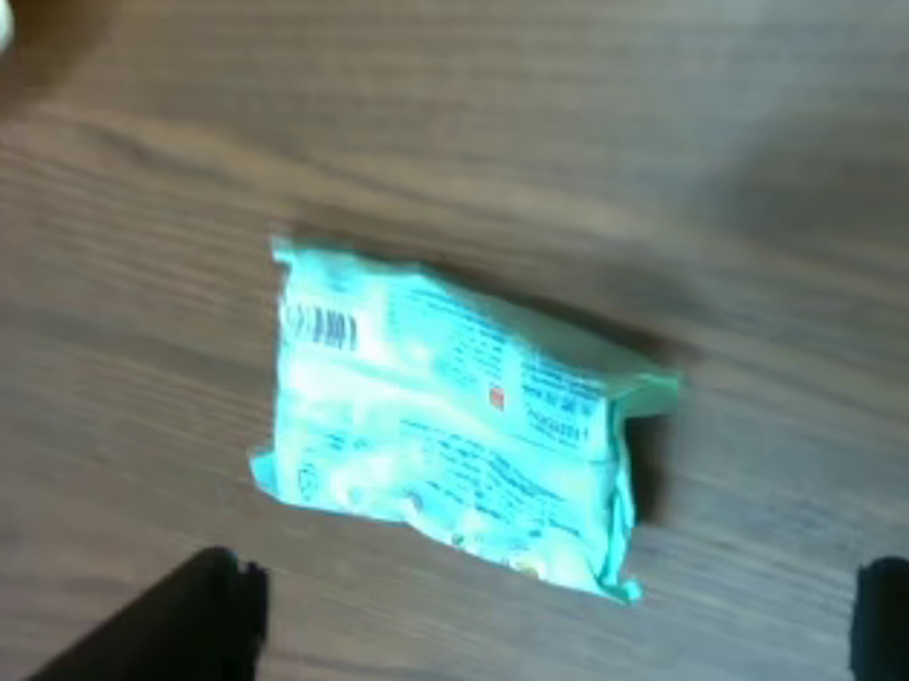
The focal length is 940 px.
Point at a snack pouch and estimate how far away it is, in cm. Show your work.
Position in the image: (458, 401)
Endpoints: (424, 532), (493, 299)
Size in pixels = √((493 − 424)² + (532 − 299)²) = 243 px
Physical size ≈ 7.0 cm
Distance from the camera = focal length × physical size ÷ size in pixels = 940 × 7.0 ÷ 243 = 27.1 cm
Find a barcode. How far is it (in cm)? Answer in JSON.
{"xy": [325, 328], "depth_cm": 26.2}
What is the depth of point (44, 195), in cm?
31.0
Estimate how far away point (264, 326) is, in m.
0.294
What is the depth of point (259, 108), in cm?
27.7
